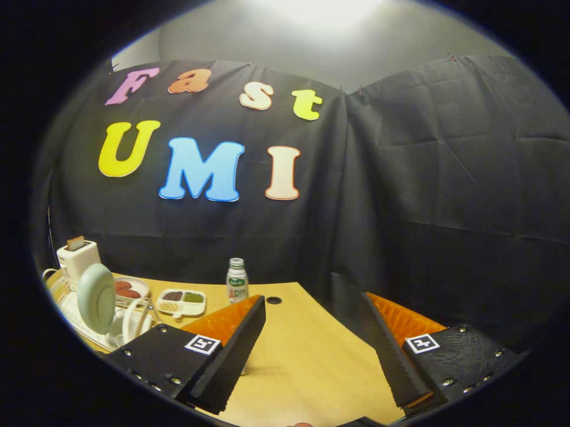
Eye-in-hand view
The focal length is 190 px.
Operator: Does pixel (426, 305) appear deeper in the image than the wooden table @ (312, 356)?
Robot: Yes.
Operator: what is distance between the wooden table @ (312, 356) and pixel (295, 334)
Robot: It's about 3.7 in.
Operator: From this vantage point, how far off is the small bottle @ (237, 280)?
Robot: Close to 18.7 in.
